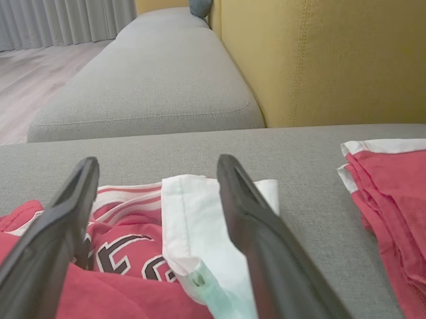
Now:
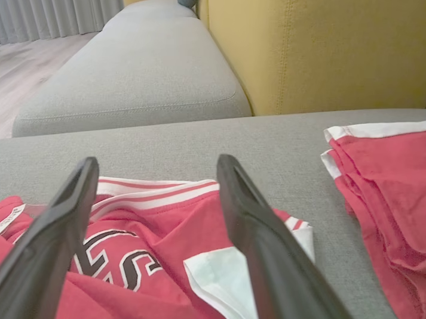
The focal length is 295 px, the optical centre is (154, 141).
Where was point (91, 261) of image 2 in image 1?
[114, 266]
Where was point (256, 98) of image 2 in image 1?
[269, 109]
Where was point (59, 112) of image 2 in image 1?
[74, 119]
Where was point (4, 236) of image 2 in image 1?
hidden
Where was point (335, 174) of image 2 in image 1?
[352, 188]
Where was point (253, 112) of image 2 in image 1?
[266, 123]
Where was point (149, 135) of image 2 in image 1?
[164, 144]
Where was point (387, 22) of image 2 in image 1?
[403, 37]
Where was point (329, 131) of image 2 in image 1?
[346, 145]
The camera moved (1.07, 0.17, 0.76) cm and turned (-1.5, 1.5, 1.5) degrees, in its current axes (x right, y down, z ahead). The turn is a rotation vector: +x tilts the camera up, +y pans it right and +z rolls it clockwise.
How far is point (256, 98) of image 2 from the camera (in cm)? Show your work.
In image 1: (269, 109)
Lens distortion: small
Corrected for the turn = (269, 109) rotated by (1.5, -1.5, -1.5) degrees = (260, 99)
Parallax in x = 260 - 256 = 4 px, too small to triangulate
Depth by eye ~ 63.8 cm
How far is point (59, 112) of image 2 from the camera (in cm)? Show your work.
In image 1: (74, 119)
Lens distortion: small
Corrected for the turn = (74, 119) rotated by (1.5, -1.5, -1.5) degrees = (65, 113)
Parallax in x = 65 - 59 = 6 px, too small to triangulate
Depth by eye ~ 66.2 cm
